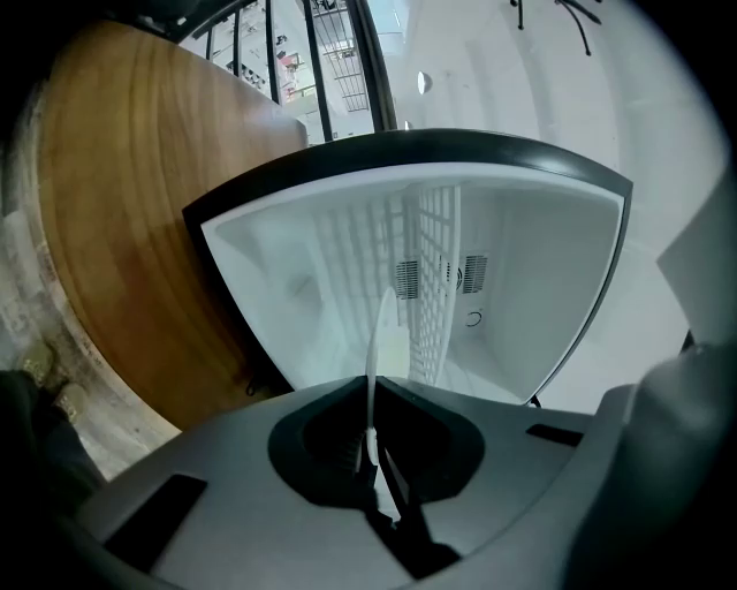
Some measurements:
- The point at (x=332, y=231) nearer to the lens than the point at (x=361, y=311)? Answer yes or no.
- Yes.
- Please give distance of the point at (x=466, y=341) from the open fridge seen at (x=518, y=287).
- roughly 18.4 cm
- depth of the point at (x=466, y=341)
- That's 39.1 cm.
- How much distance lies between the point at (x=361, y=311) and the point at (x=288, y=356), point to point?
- 20.3 cm
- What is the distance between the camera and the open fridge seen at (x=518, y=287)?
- Close to 26.9 cm.
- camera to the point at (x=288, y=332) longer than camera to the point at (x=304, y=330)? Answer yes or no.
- No.
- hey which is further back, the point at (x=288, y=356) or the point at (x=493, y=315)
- Probably the point at (x=493, y=315).
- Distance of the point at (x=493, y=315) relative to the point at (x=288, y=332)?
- Looks like 41.6 cm.
